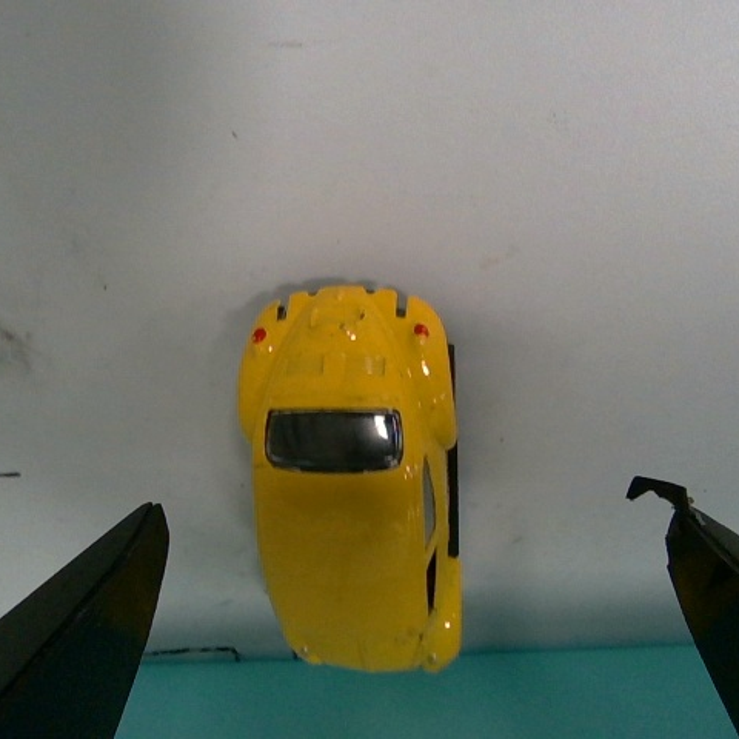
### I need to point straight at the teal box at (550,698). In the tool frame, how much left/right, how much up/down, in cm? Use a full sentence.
The alignment correction needed for the teal box at (550,698) in the gripper frame is 4.6 cm to the right and 9.0 cm down.

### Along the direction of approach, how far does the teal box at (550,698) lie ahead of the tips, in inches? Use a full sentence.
Counting only the direction the gripper points, the teal box at (550,698) is ahead of the jaw tips by 0.9 in.

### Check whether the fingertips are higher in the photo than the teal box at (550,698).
Yes.

